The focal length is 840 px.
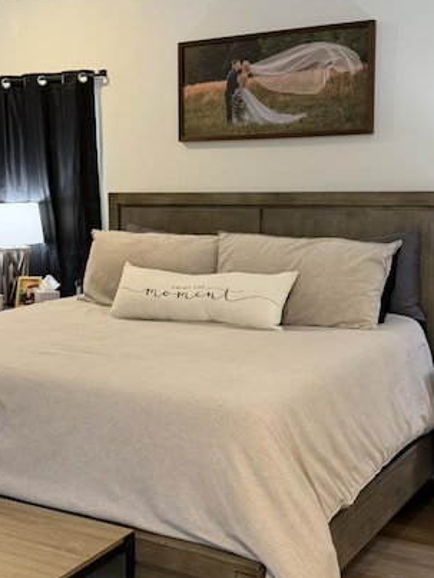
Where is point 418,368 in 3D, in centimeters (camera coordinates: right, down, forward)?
(85, 33, 364)

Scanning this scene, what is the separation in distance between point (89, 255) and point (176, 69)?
1151 millimetres

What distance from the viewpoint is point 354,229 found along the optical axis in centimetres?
416

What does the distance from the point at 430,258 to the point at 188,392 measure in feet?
6.36

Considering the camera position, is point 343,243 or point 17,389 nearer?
point 17,389

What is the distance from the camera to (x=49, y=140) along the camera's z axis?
16.4 feet

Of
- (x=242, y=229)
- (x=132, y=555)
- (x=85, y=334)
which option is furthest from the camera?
(x=242, y=229)

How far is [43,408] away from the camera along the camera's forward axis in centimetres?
260

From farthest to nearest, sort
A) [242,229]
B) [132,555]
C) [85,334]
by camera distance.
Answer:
[242,229]
[85,334]
[132,555]

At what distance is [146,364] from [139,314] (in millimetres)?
956

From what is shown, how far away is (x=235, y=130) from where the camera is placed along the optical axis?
4483 millimetres

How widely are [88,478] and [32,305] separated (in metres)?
2.02

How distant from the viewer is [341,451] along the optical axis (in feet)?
9.00

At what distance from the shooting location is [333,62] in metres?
4.19

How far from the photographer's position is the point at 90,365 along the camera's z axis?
2.78 metres

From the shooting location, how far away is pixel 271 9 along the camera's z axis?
434 cm

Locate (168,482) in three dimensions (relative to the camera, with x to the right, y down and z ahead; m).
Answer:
(-0.14, 0.54, 2.37)

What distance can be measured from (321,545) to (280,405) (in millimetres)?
389

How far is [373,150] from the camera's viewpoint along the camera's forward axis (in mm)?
4186

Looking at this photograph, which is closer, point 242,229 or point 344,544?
point 344,544

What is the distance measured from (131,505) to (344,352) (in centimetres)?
107

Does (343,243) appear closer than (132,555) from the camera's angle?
No

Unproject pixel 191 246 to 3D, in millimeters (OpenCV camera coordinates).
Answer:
(-130, -211, 4145)
